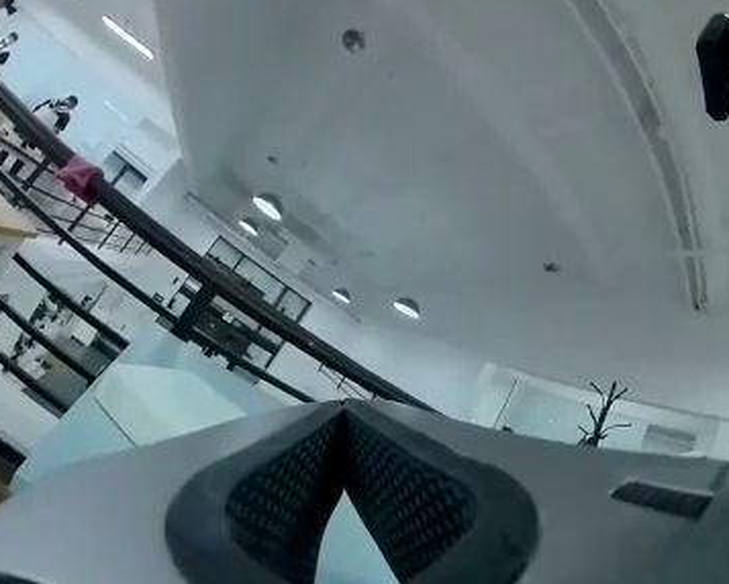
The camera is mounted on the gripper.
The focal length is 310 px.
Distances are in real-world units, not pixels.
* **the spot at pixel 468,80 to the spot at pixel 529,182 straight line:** 1.24m.
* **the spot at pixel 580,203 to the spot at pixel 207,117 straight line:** 4.61m.
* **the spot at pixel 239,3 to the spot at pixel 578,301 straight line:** 5.30m.
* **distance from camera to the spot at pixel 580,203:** 2.73m.
